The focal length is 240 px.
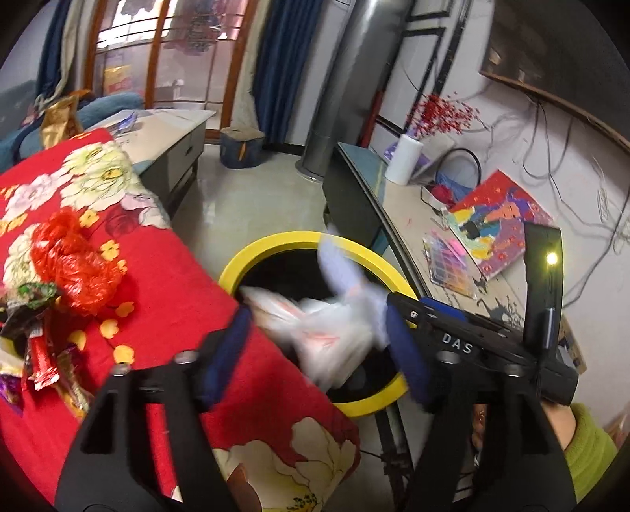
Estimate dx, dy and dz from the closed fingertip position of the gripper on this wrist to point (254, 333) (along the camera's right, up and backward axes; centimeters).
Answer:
(-4.5, -2.8, -4.1)

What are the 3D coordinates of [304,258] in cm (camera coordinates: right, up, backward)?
(-1.5, -1.2, -38.1)

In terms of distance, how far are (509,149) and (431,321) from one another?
0.855 m

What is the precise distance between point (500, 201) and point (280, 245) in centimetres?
72.7

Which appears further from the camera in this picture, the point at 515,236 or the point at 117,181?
the point at 515,236

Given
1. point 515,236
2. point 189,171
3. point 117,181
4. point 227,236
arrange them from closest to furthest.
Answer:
point 117,181
point 515,236
point 227,236
point 189,171

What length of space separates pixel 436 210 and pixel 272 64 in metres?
1.476

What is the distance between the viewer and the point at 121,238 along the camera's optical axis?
0.608 ft

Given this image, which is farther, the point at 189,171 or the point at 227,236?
the point at 189,171

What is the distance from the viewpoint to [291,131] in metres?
1.878

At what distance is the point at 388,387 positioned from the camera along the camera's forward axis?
221 millimetres

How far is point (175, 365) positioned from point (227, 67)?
2.302m

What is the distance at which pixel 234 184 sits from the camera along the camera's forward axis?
142.7 centimetres

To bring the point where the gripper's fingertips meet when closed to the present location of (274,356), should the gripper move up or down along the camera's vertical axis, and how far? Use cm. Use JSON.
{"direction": "down", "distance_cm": 4.1}

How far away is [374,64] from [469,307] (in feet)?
5.218

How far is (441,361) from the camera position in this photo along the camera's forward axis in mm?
76

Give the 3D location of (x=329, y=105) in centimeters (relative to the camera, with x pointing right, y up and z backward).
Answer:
(9.9, 97.7, -142.5)

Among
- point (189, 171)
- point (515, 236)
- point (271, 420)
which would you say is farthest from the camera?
point (189, 171)

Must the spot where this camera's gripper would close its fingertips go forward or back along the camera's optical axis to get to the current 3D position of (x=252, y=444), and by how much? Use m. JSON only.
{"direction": "back", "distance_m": 0.026}

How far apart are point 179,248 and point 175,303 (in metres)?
0.068

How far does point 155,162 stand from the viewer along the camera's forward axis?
2.142 feet

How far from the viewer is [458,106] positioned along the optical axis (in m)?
0.664

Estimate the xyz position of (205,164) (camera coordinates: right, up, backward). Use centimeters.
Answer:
(-78.5, 62.5, -154.6)

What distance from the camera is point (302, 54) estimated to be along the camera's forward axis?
4.461ft

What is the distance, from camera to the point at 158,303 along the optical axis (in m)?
0.159

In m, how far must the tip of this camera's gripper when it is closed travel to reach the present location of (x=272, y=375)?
0.059

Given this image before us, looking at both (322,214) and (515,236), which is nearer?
(515,236)
